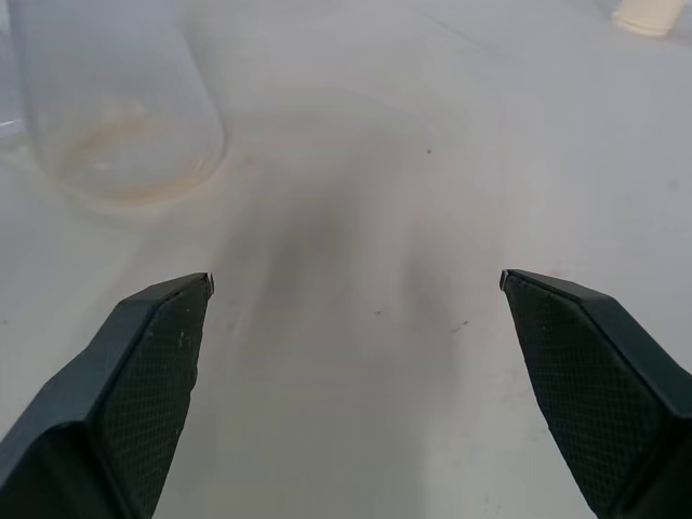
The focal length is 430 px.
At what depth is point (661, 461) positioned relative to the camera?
0.189ft

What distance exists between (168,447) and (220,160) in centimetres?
20.4

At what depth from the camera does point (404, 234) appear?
221 mm

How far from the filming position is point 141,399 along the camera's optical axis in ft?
0.215

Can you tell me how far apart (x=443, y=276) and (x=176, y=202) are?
0.143 m

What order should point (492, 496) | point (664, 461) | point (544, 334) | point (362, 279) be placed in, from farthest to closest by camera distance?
point (362, 279) > point (492, 496) > point (544, 334) > point (664, 461)

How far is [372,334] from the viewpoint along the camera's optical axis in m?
0.177

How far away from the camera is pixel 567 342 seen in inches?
3.02

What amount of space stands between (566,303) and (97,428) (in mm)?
78

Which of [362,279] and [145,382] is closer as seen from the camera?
[145,382]

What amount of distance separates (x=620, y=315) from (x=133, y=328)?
0.080m

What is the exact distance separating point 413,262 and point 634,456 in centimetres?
14.9

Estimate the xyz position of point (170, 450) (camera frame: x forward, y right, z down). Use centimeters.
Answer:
(7.4, -2.9, 3.3)

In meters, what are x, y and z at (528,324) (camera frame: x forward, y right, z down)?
(0.093, 0.042, 0.014)

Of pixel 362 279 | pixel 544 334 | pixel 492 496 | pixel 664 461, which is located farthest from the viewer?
pixel 362 279

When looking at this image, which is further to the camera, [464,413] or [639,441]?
[464,413]

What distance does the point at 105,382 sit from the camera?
0.059m

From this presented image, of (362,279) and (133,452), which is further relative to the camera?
(362,279)

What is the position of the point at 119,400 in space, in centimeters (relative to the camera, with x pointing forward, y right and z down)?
(6.0, -3.1, 2.0)

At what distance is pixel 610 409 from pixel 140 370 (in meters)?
0.073

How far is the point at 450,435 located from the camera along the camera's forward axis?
5.92 inches

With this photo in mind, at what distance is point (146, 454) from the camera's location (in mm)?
66

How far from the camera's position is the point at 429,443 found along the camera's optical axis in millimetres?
148
